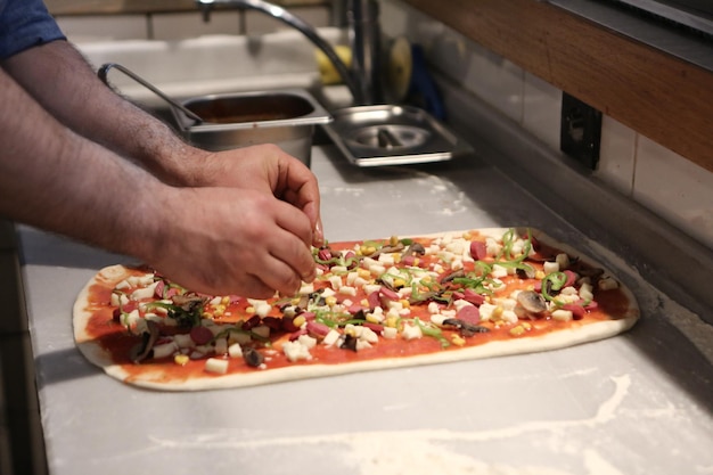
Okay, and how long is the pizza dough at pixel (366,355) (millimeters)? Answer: 487 millimeters.
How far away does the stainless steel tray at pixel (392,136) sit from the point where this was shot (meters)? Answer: 1.723 meters.
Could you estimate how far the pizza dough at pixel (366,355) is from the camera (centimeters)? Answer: 124.1 centimeters.
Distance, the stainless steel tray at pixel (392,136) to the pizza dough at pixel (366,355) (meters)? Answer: 0.533 meters.
